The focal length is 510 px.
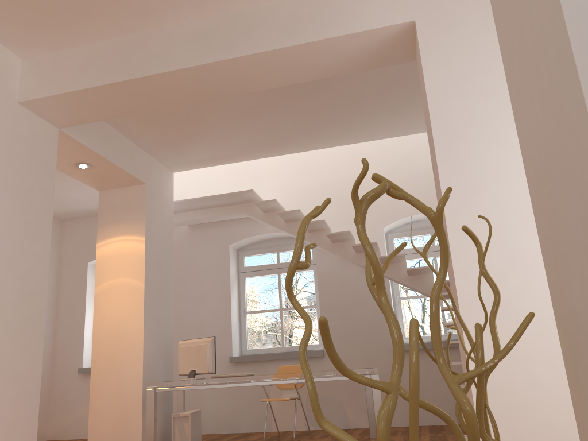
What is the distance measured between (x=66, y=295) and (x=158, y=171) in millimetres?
3152

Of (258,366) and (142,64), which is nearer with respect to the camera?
(142,64)

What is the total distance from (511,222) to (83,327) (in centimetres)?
689

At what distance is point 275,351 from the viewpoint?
740 centimetres

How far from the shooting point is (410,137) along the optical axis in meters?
7.39

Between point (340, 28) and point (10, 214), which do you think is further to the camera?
point (10, 214)

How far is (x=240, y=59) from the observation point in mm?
3736

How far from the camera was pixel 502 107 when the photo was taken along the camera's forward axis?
3.13 meters

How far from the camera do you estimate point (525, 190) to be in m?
2.97

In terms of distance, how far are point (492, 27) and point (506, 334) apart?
1934 millimetres

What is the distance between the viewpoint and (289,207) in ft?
24.8

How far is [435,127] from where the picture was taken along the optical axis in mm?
3205

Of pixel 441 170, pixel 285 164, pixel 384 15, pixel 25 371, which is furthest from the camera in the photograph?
pixel 285 164

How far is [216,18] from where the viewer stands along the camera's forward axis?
12.6ft

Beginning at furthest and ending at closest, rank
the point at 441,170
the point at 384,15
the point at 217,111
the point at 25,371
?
the point at 217,111 > the point at 25,371 > the point at 384,15 > the point at 441,170

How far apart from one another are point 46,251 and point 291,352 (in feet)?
12.2

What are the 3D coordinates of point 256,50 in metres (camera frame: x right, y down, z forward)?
(-0.27, -1.23, 3.68)

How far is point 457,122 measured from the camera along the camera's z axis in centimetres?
318

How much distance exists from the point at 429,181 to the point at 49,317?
612 centimetres

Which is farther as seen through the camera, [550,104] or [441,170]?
[441,170]

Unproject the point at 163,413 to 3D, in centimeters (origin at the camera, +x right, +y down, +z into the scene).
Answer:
(-147, 217, 572)

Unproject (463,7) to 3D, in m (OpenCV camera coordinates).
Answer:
(1.12, -1.41, 3.37)

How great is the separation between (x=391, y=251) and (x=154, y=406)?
12.9 feet
